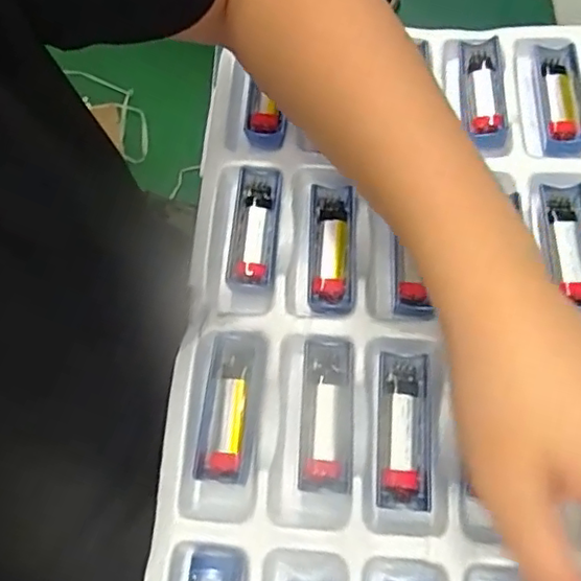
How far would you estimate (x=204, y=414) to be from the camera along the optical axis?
360 millimetres

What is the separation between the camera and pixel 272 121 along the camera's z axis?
420 mm

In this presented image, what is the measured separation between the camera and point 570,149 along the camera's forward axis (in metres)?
0.393

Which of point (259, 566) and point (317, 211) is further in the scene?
point (317, 211)

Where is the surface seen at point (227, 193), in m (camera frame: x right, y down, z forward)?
(-0.042, -0.065, 0.411)

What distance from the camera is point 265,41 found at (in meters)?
0.319

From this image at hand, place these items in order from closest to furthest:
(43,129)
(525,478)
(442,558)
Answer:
1. (525,478)
2. (43,129)
3. (442,558)

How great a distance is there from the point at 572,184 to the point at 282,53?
7.82 inches

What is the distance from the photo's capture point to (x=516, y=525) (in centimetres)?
24.7

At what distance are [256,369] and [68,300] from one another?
11.1 centimetres

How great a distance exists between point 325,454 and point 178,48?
50.6cm

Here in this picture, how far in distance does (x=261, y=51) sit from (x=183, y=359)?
7.11 inches

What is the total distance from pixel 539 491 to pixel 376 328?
142mm

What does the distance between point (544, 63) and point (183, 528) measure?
0.375 meters

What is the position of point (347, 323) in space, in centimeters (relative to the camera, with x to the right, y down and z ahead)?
(3.3, 1.8, 36.8)

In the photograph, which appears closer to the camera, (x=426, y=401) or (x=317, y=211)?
(x=426, y=401)

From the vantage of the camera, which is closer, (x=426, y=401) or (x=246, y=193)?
(x=426, y=401)

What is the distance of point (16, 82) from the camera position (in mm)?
255

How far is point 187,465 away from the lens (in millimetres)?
349

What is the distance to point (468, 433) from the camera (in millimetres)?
263

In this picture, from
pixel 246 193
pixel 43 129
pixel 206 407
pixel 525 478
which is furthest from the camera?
pixel 246 193

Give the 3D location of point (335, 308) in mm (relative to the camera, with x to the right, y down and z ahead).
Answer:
(27, 9, 372)

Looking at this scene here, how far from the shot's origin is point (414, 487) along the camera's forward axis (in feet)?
1.102
